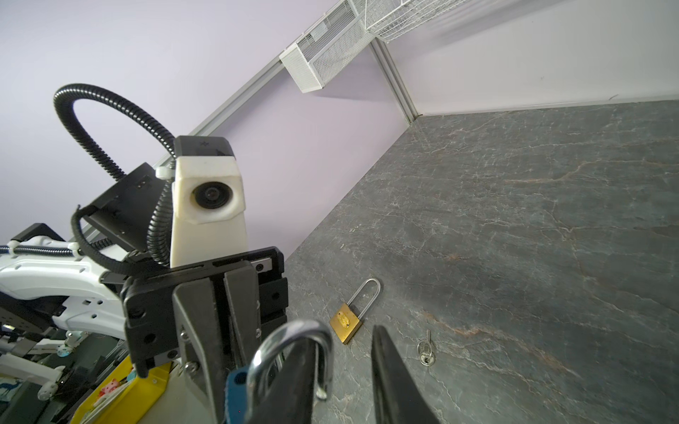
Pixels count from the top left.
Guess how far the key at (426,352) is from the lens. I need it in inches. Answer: The key at (426,352) sits about 12.8 inches away.
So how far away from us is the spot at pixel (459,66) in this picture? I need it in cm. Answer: Approximately 60.7 centimetres.
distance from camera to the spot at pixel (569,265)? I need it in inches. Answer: Its depth is about 11.6 inches.
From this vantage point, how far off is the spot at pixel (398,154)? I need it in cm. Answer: I'd estimate 72.4 centimetres.
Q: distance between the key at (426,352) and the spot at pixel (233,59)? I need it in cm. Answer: Just about 71.5 centimetres.
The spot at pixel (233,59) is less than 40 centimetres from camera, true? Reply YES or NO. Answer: NO
